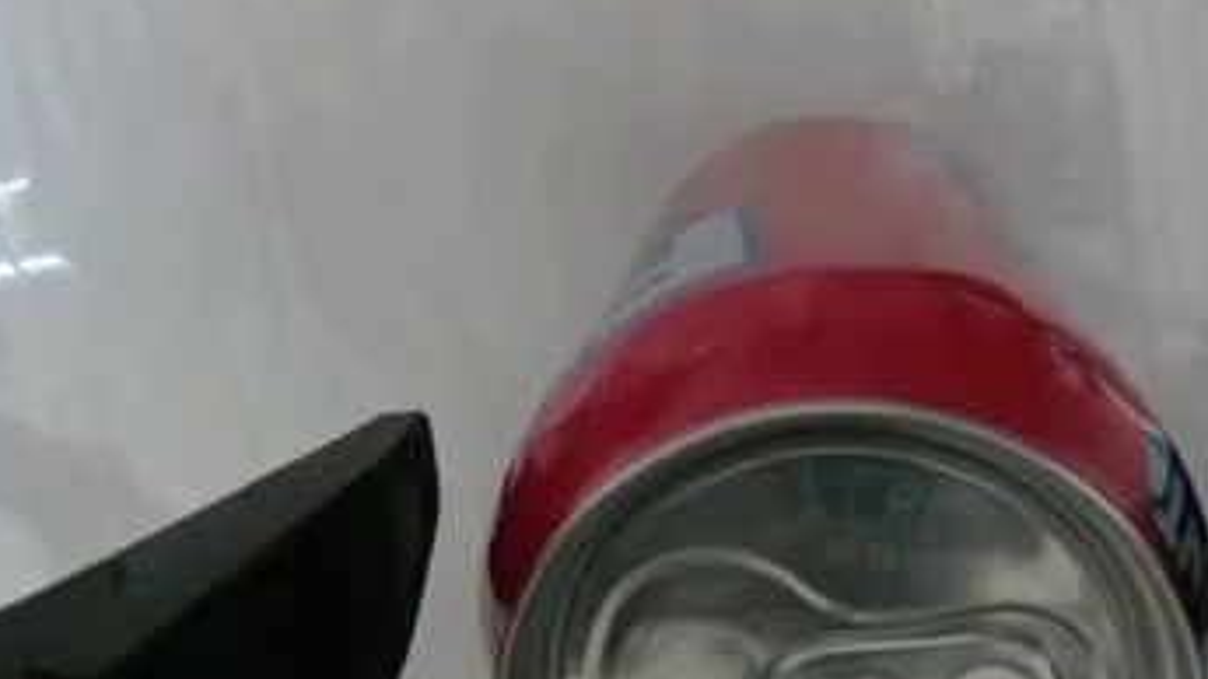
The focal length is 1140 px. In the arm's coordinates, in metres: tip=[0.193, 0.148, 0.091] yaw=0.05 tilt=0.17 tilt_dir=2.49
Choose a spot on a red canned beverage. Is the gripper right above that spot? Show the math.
Red canned beverage: pixel (849, 561)
Where the gripper would land: (842, 472)
Error right in the image ≈ 0.001 m
Error up in the image ≈ 0.002 m
Image right, in the arm's axes = (cos(yaw), sin(yaw)) = (cos(0.05), sin(0.05)) = (0.999, 0.050)
Image up, in the arm's axes = (-sin(yaw), cos(yaw)) = (-0.050, 0.999)
Move = error right * image right + error up * image up = 0.001 * (0.999, 0.050) + 0.002 * (-0.050, 0.999) = (0.001, 0.002) m
New position = tip + move = (0.193, 0.148) + (0.001, 0.002) = (0.194, 0.150) m
Distance to move = sqrt(0.001^2 + 0.002^2) = 0.002 m
Lined up (within 0.02 m)? 0.002 < 0.02, so yes
